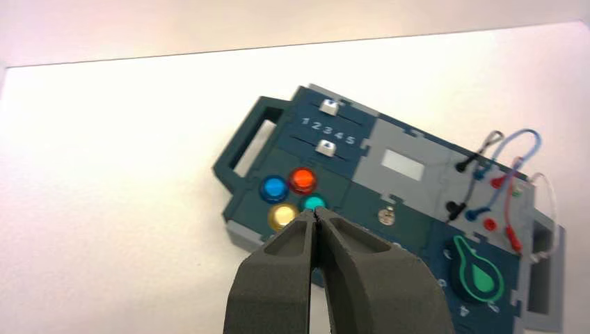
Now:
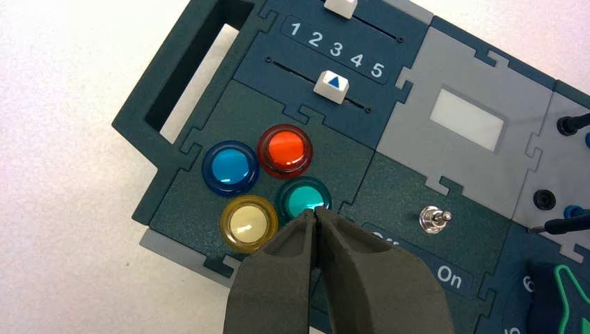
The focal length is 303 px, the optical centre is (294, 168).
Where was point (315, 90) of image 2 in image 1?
[317, 150]
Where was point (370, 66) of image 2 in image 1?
[346, 138]
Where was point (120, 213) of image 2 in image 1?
[196, 231]
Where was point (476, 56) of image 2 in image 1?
[405, 132]
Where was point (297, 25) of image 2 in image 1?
[306, 119]
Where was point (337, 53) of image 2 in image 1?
[328, 132]
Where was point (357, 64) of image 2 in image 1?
[339, 137]
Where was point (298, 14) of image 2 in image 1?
[306, 114]
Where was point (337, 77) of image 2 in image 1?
[328, 143]
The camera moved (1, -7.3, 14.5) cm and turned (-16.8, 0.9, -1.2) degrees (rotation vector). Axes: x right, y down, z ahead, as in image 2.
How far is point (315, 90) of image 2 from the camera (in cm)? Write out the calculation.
Match in image 1: (317, 150)
Lens distortion: small
Corrected for the turn = (317, 150) rotated by (16.8, -0.9, 1.2) degrees = (315, 57)
Shift in y = 57 - 90 = -33 px
Pixels from centre = 57 - 168 = -111 px
Depth = (focal length * move down - pixels from centre * move ahead) / shift = (303 * (-7.3) - (-111) * 14.5) / (-33) = (-2211.9 - (-1609.5)) / (-33) = -602.4 / (-33) = 18.3 cm
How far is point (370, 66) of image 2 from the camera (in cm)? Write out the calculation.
Match in image 1: (346, 138)
Lens distortion: small
Corrected for the turn = (346, 138) rotated by (16.8, -0.9, 1.2) degrees = (346, 44)
Shift in x = 346 - 370 = -24 px
Pixels from centre = 346 - 294 = 52 px
Depth = (focal length * move right - pixels from centre * move ahead) / shift = (303 * 1 - 52 * 14.5) / (-24) = (303 - 754) / (-24) = -451 / (-24) = 18.8 cm
